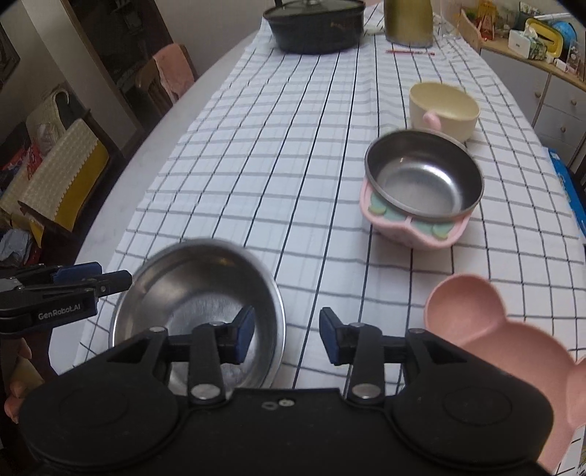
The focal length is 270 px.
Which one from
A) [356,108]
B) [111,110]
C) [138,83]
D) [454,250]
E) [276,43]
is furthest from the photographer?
[111,110]

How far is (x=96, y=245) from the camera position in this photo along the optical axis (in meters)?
0.379

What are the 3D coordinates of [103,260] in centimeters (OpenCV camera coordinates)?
(-29.1, 1.6, 35.7)

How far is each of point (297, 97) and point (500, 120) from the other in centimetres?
38.5

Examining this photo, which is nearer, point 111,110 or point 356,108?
point 356,108

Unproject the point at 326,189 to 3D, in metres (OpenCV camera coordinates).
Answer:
(0.048, -0.076, 0.328)

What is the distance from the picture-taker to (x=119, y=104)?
1.648 m

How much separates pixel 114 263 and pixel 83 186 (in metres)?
1.650

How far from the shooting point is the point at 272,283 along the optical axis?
0.715ft

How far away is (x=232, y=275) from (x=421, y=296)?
0.184 metres

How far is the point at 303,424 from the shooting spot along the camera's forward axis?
0.048 metres

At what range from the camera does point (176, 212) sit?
364 millimetres

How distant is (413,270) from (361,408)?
233mm

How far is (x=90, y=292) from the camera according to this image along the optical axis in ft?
0.485

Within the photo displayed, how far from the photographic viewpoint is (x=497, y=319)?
0.165 metres

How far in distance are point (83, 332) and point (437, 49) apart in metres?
0.972

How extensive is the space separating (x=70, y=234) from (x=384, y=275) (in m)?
1.918

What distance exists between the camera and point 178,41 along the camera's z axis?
95.0 centimetres

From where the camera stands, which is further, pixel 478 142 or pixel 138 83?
pixel 138 83

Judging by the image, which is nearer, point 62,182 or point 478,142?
point 478,142

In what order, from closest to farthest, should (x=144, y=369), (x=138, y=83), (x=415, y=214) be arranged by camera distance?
(x=144, y=369) → (x=415, y=214) → (x=138, y=83)

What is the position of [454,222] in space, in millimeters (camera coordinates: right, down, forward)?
(143, -25, 202)

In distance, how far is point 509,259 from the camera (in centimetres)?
23.3
